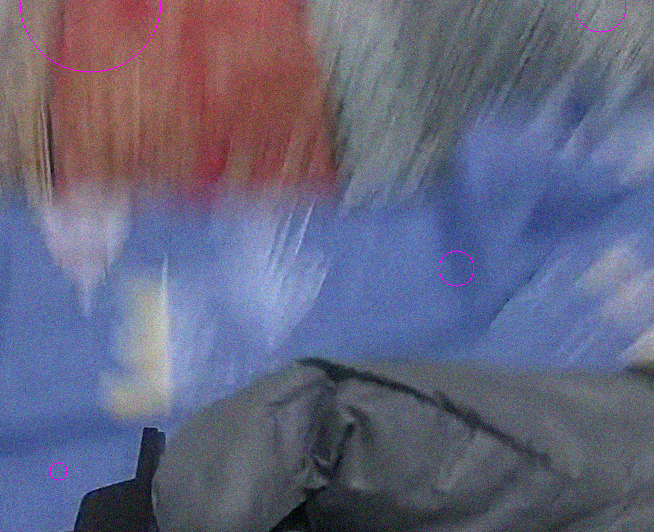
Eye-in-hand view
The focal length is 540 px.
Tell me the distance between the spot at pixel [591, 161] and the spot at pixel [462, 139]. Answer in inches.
5.9 inches
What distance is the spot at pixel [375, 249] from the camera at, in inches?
16.7 inches
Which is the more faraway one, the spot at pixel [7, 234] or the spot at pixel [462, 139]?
the spot at pixel [462, 139]
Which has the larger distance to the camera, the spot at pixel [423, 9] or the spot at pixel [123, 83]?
the spot at pixel [423, 9]
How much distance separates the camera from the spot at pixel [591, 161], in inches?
19.4 inches
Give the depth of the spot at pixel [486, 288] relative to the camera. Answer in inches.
17.0 inches
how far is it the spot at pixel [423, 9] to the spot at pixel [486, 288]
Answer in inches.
10.0 inches
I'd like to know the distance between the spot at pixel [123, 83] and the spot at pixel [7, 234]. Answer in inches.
5.5 inches
